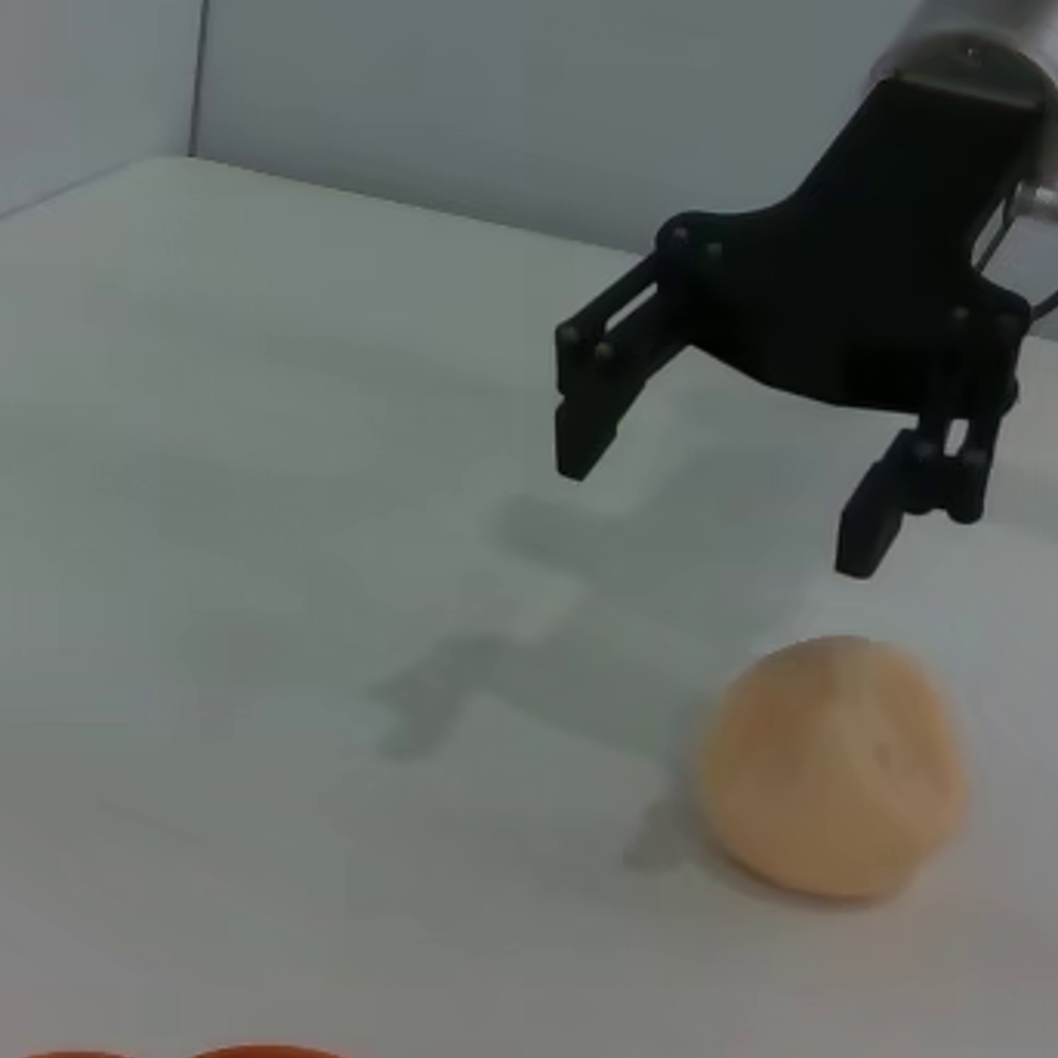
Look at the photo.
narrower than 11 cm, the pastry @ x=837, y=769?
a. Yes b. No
a. Yes
